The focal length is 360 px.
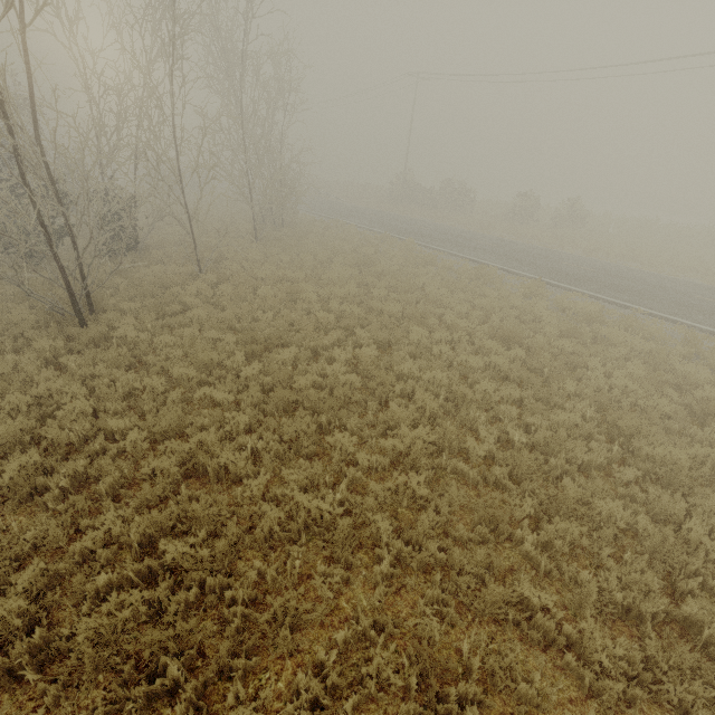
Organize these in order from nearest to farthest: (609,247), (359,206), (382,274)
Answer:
1. (382,274)
2. (609,247)
3. (359,206)

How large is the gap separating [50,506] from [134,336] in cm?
498

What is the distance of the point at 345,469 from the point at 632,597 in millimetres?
4116

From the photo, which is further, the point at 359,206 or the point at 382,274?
the point at 359,206

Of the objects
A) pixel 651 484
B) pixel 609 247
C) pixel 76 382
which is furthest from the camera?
pixel 609 247

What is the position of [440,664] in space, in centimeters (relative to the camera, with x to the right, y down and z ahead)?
(92, 341, 397)

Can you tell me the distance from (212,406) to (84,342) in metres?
4.24

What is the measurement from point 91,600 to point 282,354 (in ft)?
20.3

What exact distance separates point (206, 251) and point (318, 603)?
15903 mm

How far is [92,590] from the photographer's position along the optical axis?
4262mm

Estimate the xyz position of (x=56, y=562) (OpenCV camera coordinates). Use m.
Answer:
(-3.95, 2.69, 4.69)

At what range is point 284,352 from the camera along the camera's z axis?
8992 mm

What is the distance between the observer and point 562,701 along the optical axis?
3.76 meters

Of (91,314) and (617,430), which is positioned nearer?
(617,430)

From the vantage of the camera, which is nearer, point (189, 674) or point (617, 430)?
point (189, 674)

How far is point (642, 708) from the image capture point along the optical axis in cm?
374

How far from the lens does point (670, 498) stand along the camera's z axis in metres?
5.57

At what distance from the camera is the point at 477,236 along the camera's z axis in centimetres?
2489

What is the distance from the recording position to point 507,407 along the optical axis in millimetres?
7645

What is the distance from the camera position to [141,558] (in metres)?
4.80

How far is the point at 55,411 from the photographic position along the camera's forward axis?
7117 mm

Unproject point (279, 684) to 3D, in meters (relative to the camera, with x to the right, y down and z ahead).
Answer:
(-0.81, 3.42, 3.75)
